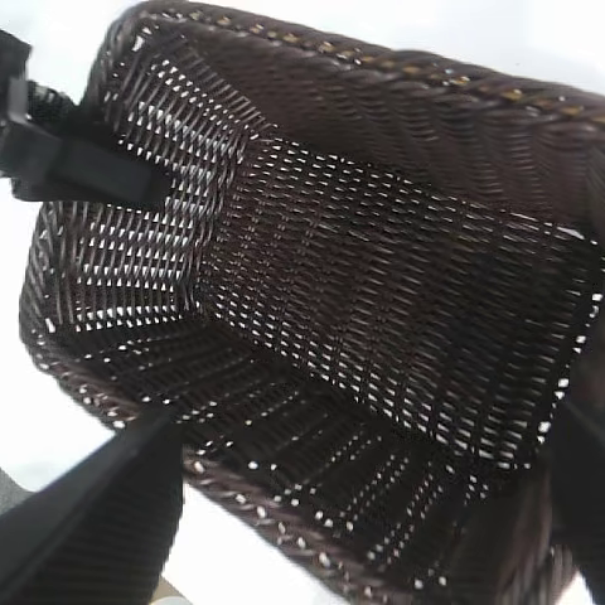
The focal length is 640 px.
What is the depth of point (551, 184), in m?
0.277
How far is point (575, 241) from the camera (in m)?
0.315
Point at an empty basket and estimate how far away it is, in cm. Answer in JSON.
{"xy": [451, 126], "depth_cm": 27.1}
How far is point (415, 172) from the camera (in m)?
0.341
